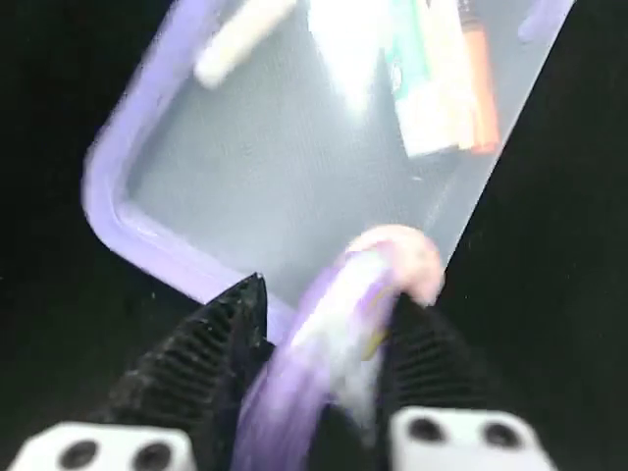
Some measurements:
Measured from the camera, the spot at (494, 224) is 19.3 cm away.
The spot at (500, 171) lies at roughly 19.1 cm from the camera.
The real-world distance between the spot at (562, 137) and the spot at (113, 177) is approximately 18.6 cm.
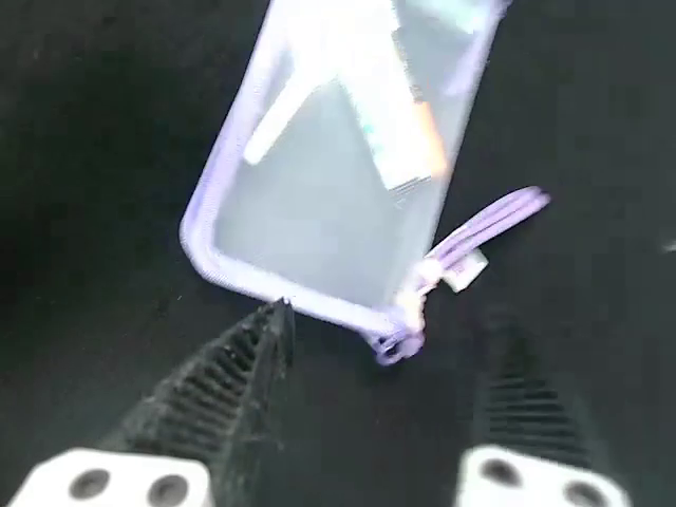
Measured from the camera, the spot at (284, 128) is 26.6 cm away.
The spot at (627, 408) lies at roughly 31.0 cm from the camera.
The real-world distance between the spot at (532, 112) and the spot at (447, 230) is approximately 9.8 cm.
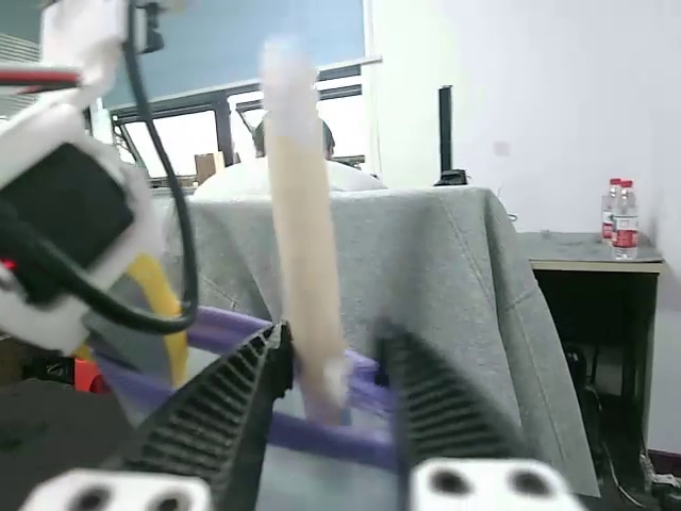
Measured from the camera, the spot at (361, 59) is 208.4 cm away.
The spot at (419, 59) lies at roughly 195.5 cm from the camera.
The real-world distance between the spot at (361, 59) and the spot at (516, 159) is approximately 80.2 cm.
